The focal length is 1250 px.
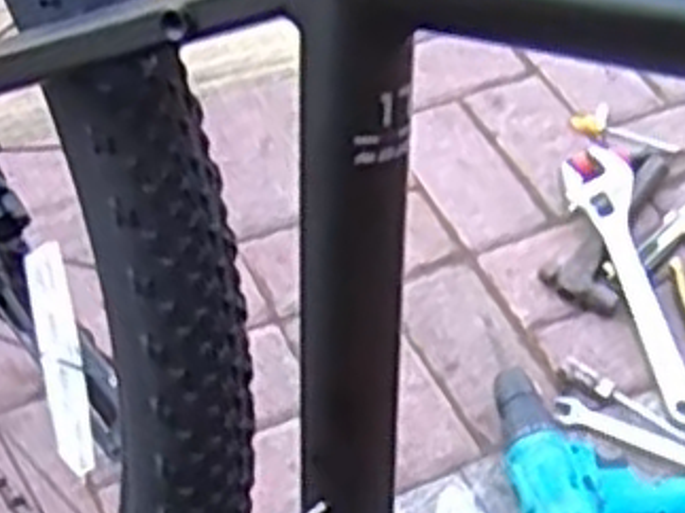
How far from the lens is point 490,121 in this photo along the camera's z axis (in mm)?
1251

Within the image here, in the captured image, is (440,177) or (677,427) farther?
(440,177)

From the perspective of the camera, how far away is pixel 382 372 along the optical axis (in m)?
0.429

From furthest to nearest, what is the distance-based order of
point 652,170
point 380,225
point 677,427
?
point 652,170
point 677,427
point 380,225

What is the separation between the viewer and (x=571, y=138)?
1243mm

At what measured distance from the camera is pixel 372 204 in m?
0.394

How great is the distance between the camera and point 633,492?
37.07 inches

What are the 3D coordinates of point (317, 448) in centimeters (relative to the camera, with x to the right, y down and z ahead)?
(-0.9, 6.7, 43.6)

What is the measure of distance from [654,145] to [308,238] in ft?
2.906

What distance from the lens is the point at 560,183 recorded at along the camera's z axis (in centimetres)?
116.9

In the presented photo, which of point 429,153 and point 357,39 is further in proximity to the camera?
point 429,153

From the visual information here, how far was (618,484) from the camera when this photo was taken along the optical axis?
94.7cm

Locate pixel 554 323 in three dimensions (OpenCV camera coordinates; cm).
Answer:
(18.8, 5.9, 109.8)

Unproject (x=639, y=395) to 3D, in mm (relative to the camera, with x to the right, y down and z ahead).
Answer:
(252, 118, 1049)

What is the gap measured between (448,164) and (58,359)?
699mm

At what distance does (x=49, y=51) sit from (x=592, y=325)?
2.490 feet

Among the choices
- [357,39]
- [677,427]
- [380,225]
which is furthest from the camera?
[677,427]

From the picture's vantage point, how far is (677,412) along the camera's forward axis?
1.037m

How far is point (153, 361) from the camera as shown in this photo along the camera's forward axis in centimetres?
48.0

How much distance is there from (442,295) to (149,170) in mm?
687

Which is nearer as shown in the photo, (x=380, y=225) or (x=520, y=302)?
(x=380, y=225)

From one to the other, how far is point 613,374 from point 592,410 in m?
0.046

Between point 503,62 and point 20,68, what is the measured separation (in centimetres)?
92.3
